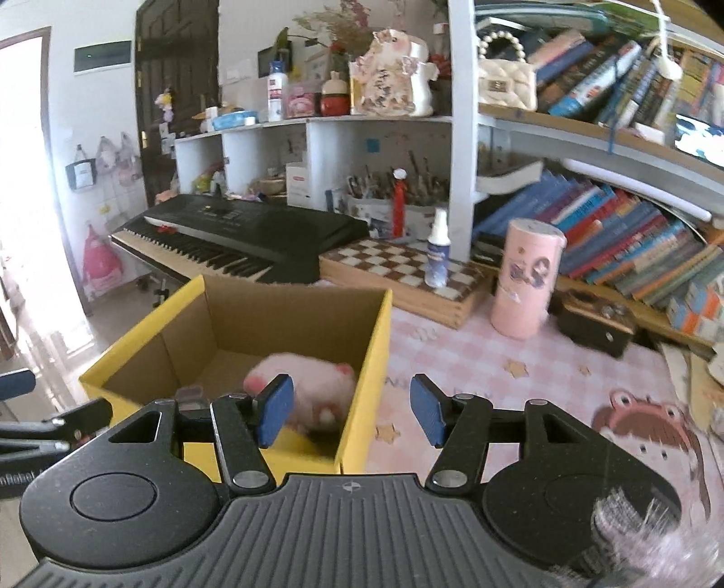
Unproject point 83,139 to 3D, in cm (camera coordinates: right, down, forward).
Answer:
(-180.9, -109.7, 156.7)

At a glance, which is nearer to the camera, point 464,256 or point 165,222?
point 464,256

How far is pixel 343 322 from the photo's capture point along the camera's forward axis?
1.215 feet

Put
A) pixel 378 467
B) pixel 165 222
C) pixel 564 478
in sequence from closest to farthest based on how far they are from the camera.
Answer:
pixel 564 478 < pixel 378 467 < pixel 165 222

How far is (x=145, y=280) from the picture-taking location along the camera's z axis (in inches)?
89.65

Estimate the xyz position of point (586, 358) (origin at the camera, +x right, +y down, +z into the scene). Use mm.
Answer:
(348, 85, 402)

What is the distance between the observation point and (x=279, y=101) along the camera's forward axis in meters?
0.81

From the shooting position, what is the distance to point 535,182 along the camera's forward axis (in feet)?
1.72

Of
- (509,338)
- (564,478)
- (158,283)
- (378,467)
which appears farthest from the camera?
(158,283)

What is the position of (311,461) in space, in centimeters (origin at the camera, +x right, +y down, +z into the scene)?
(-2.1, 8.9, 17.3)

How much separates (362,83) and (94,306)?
245.1 centimetres

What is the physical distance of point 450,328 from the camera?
0.49m

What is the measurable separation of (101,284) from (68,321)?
42.8 centimetres

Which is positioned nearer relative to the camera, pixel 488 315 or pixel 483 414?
pixel 483 414

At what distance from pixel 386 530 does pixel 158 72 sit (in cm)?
237.0

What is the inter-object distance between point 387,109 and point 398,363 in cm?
44.5

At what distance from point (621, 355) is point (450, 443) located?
0.51 metres

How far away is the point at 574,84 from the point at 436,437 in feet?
1.98

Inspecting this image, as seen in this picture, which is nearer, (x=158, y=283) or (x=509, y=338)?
(x=509, y=338)

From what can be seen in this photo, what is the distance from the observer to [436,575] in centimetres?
3.2

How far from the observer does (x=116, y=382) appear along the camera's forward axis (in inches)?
10.11

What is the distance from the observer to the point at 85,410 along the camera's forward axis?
13.8 cm

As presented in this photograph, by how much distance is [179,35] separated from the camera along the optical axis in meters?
1.26
